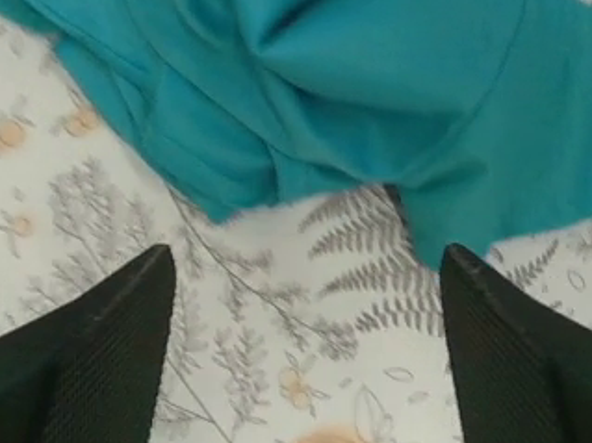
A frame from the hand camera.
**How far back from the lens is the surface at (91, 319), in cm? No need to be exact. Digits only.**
10

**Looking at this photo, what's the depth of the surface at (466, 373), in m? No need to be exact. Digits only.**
0.12

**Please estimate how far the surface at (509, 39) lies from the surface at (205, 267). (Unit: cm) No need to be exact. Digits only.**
16

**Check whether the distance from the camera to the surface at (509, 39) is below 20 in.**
yes

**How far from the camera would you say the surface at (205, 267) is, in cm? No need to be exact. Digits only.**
34

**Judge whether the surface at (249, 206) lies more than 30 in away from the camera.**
no

